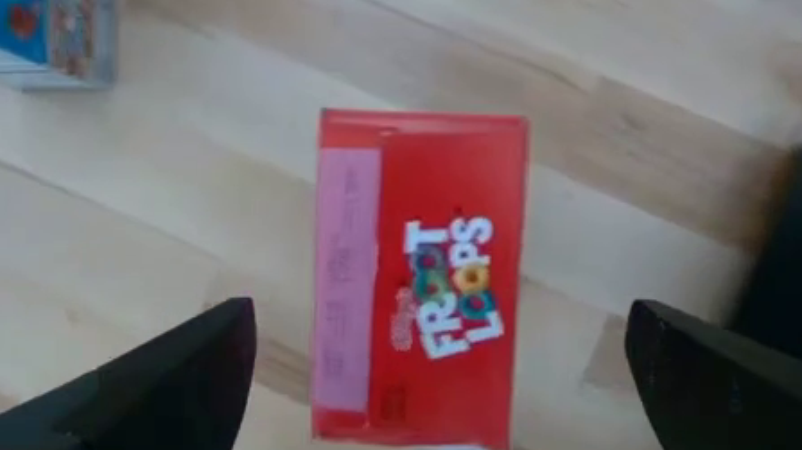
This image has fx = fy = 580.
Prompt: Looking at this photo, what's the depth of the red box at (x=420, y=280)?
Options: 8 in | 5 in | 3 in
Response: 5 in

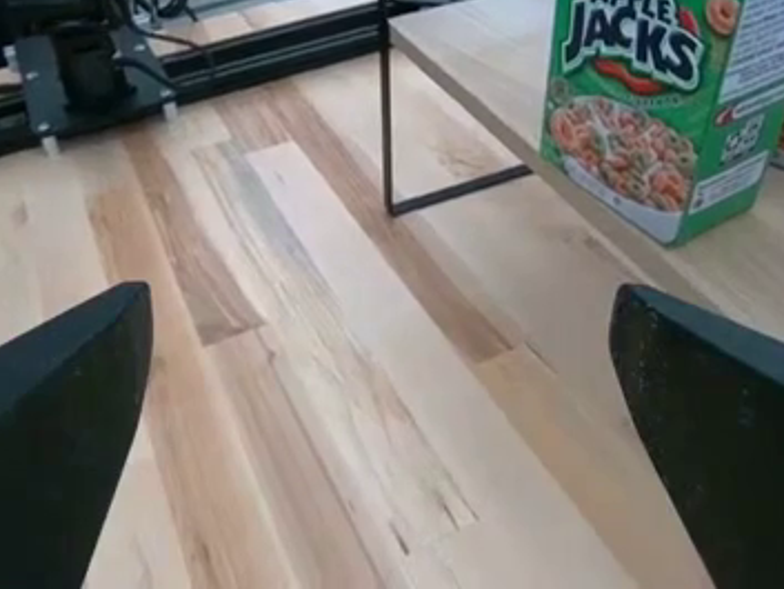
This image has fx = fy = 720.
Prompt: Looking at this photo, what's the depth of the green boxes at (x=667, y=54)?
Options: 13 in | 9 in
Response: 9 in

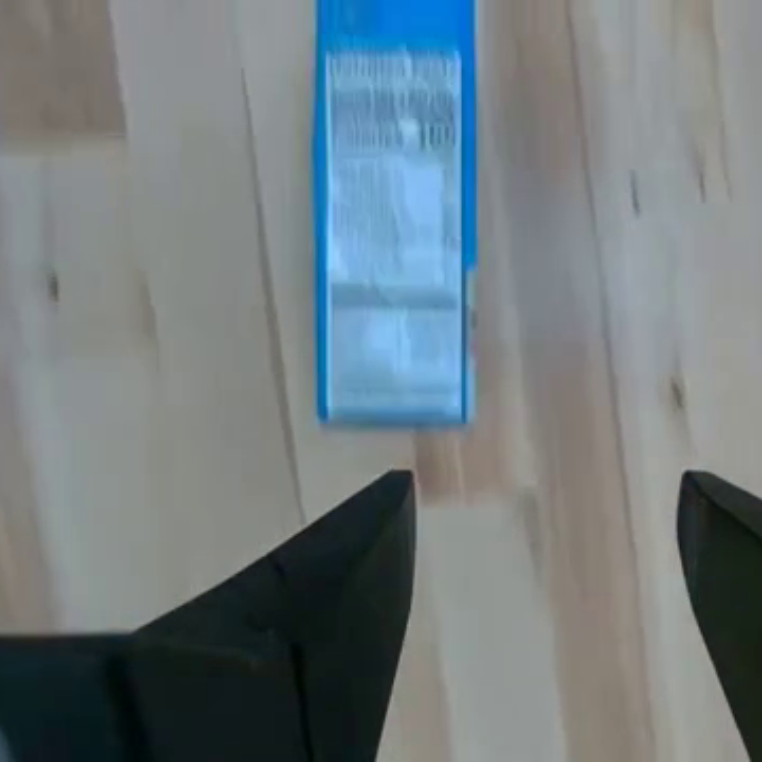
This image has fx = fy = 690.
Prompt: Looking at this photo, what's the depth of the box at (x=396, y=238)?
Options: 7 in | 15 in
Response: 7 in

